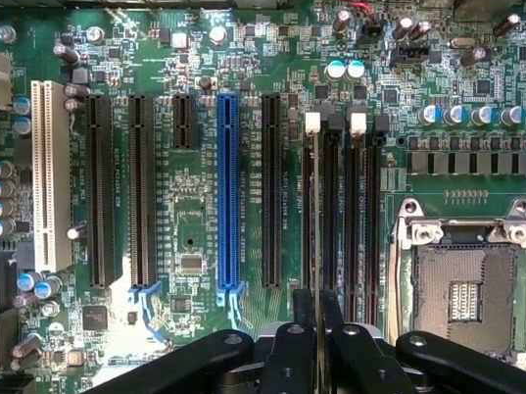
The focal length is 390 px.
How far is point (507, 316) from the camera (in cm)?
19.0
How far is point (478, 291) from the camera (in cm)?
19.0
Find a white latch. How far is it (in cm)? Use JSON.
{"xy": [312, 123], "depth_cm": 16.9}
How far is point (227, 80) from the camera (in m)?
0.185
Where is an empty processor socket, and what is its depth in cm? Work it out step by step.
Location: (467, 298)
Edges: (416, 294), (512, 299)
Span in pixels = √((512 - 416)² + (299 - 294)²) = 96 px
Actual span ≈ 4.8 cm
Depth = focal length × actual span / span in pixels = 390 × 4.8 / 96 = 19.5 cm
